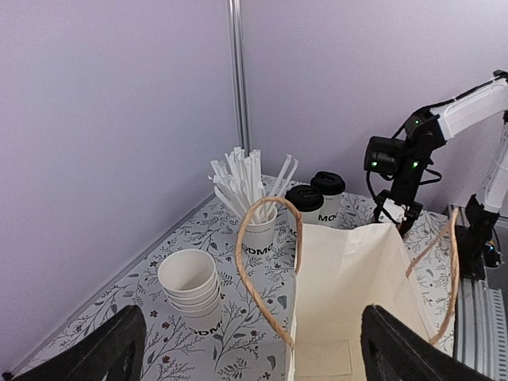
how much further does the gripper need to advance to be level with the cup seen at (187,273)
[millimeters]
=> roughly 256 millimeters
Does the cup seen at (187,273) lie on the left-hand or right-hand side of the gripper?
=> left
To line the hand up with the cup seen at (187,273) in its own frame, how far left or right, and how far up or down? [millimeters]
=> left by 107 millimeters; down by 223 millimeters
